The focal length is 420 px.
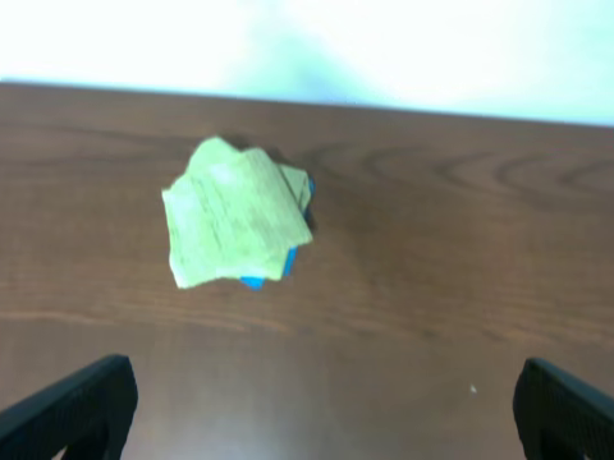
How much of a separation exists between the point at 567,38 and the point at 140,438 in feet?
2.416

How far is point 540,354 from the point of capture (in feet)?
1.720

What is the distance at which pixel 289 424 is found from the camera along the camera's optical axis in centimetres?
48.8

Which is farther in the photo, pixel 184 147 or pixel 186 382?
pixel 184 147

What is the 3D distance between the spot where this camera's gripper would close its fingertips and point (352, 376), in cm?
44.3

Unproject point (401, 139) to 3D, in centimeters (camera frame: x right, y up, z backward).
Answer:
(14.5, 13.9, -63.5)

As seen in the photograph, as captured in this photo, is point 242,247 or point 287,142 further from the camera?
point 287,142

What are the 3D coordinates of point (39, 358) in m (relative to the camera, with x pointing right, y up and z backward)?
(-0.323, -0.155, -0.507)

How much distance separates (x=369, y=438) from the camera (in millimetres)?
485

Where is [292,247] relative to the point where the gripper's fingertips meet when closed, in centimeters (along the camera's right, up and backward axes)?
(-2.0, 1.3, -40.8)

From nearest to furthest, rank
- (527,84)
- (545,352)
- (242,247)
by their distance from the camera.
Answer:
(242,247), (545,352), (527,84)

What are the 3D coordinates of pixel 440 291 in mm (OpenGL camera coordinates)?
(179, -83, -551)

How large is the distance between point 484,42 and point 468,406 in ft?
1.571

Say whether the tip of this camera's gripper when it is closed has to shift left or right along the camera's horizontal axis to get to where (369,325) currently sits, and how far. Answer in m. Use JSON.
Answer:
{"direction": "right", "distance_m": 0.078}

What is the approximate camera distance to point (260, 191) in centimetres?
50.7

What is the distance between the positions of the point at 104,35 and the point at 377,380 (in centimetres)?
59.2

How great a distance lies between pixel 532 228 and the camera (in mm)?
588

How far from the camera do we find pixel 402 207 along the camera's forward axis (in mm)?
593

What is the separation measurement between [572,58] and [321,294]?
1.578 ft

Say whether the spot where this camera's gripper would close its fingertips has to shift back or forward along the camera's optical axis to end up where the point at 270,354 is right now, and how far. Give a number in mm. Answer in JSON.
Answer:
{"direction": "forward", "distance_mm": 421}

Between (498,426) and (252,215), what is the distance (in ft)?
1.288

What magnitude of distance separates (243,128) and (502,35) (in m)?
0.383

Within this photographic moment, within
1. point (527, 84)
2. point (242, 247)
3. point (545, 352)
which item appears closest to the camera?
point (242, 247)

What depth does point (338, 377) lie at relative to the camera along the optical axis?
50.9cm

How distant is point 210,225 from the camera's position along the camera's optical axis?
488mm

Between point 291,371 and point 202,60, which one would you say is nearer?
point 291,371

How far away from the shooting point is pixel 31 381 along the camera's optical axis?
0.498 meters
